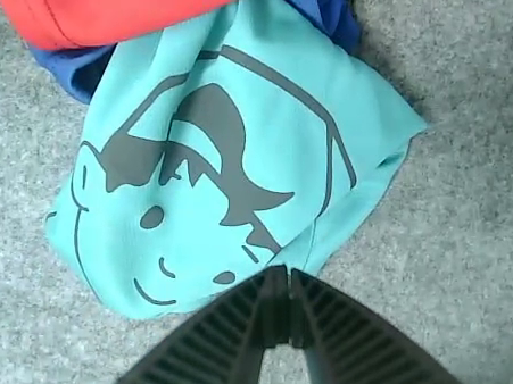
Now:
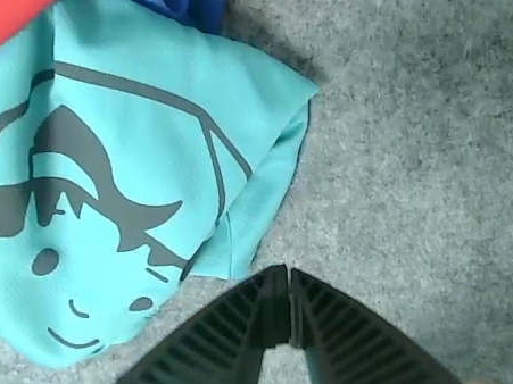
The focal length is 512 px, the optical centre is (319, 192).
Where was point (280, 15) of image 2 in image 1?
[405, 55]
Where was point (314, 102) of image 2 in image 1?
[416, 138]
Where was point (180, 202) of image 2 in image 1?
[292, 194]
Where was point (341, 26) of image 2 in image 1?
[456, 78]
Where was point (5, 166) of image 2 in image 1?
[152, 123]
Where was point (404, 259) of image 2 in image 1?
[460, 299]
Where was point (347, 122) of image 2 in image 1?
[440, 162]
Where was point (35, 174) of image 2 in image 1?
[170, 137]
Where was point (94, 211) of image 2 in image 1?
[212, 183]
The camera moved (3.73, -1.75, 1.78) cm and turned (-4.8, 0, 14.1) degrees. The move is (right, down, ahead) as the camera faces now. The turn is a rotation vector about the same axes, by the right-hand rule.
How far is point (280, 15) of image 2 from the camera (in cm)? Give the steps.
Match in image 1: (405, 55)
Lens distortion: small
With the camera's turn undone = (405, 55) rotated by (4.8, 0, -14.1) degrees = (365, -9)
Disparity in x = 365 - 280 = 85 px
Pixels from centre = 365 - 319 = 46 px
Depth = (focal length * move right - pixels from centre * move ahead) / disparity = (512 * 3.73 - 46 * 1.78) / 85 = (1909.76 - 81.88) / 85 = 1827.88 / 85 = 21.5 cm
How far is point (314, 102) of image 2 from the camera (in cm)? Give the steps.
Match in image 1: (416, 138)
Lens distortion: small
With the camera's turn undone = (416, 138) rotated by (4.8, 0, -14.1) degrees = (396, 72)
Disparity in x = 396 - 314 = 82 px
Pixels from centre = 396 - 319 = 77 px
Depth = (focal length * move right - pixels from centre * move ahead) / disparity = (512 * 3.73 - 77 * 1.78) / 82 = (1909.76 - 137.06) / 82 = 1772.7 / 82 = 21.6 cm
